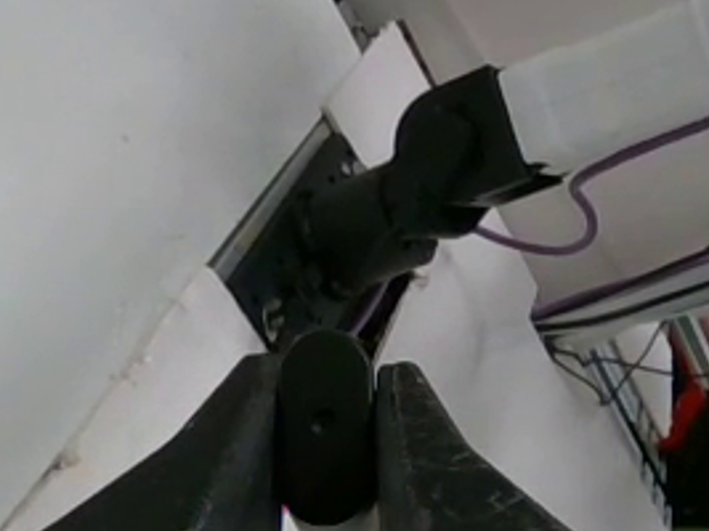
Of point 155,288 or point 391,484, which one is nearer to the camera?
point 391,484

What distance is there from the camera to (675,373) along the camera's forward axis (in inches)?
51.16

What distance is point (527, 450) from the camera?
807 millimetres

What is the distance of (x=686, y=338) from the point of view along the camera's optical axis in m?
1.367

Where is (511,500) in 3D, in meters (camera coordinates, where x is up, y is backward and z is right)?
(-0.021, -0.092, 0.014)

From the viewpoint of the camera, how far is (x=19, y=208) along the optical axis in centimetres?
42.4

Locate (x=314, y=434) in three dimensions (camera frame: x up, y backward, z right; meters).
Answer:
(-0.021, -0.127, -0.005)

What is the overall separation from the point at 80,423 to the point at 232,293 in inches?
5.18

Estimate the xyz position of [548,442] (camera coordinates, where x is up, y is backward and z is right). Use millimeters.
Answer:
(-146, -854, 160)

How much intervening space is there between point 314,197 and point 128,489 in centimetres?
51.1

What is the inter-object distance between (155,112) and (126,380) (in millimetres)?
151

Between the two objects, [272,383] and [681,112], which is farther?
[681,112]

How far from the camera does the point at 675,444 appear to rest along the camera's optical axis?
1.147m

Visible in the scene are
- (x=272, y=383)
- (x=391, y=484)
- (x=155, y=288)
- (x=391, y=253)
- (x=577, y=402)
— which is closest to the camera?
(x=391, y=484)

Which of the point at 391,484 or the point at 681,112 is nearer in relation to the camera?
the point at 391,484

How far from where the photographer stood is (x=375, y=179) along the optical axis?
57.0cm

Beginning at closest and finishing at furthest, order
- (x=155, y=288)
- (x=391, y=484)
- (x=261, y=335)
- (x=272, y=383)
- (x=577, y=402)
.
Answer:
(x=391, y=484), (x=272, y=383), (x=155, y=288), (x=261, y=335), (x=577, y=402)

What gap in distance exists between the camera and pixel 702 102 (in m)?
0.488

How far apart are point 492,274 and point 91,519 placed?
78.0 cm

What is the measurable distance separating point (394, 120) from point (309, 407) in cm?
67.0

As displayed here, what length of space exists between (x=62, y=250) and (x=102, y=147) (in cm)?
6.6

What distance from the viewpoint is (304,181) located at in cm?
63.2

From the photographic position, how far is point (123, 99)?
50.6 cm
